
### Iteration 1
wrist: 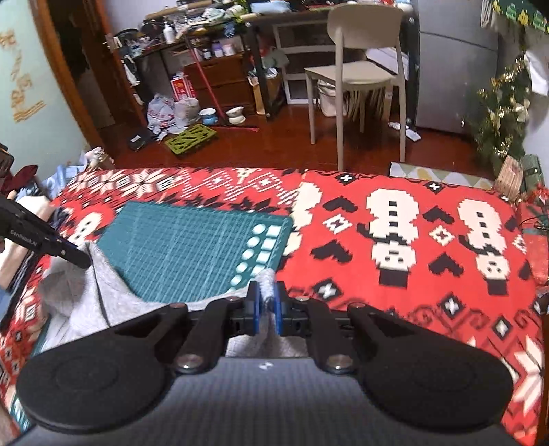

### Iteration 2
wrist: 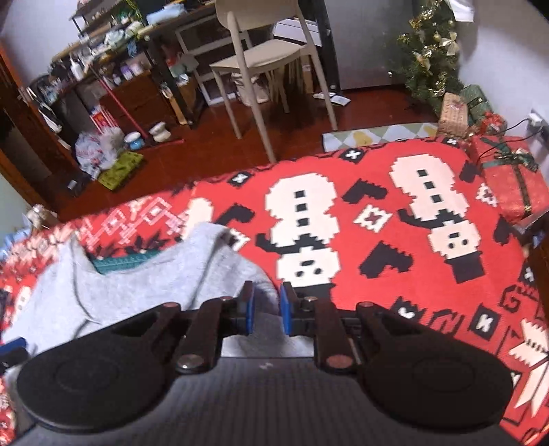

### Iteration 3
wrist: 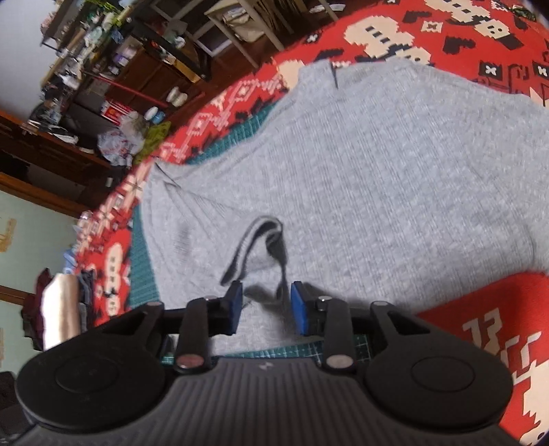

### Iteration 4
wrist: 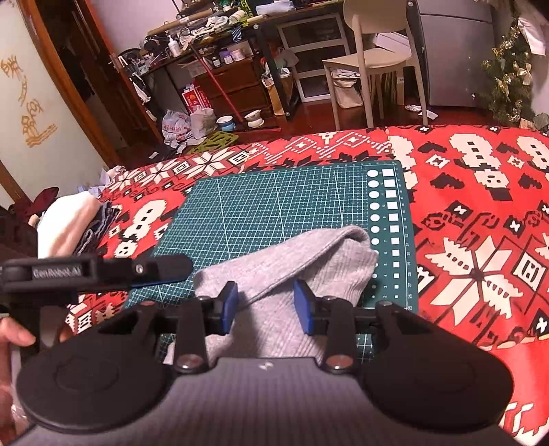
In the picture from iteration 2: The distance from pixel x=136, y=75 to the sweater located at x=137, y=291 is 169 cm.
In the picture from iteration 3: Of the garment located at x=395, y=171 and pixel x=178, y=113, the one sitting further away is pixel x=178, y=113.
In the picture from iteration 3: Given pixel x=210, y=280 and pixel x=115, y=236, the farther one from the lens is pixel x=115, y=236.
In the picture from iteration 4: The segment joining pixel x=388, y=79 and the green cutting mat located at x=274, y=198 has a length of 144 cm.
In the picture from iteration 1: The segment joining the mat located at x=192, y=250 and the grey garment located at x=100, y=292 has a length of 13 cm.
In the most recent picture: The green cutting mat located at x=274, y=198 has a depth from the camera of 30 cm.
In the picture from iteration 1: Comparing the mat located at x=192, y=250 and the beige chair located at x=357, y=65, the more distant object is the beige chair.
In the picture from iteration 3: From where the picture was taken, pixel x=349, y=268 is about 15 cm away.
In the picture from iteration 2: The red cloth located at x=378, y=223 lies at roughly 20 cm from the camera.
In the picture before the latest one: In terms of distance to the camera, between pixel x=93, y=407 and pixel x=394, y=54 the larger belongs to pixel x=394, y=54.
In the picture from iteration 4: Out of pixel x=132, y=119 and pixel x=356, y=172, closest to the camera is pixel x=356, y=172.
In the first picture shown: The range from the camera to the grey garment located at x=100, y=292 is 25 cm.
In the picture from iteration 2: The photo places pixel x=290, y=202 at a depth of 24 cm.
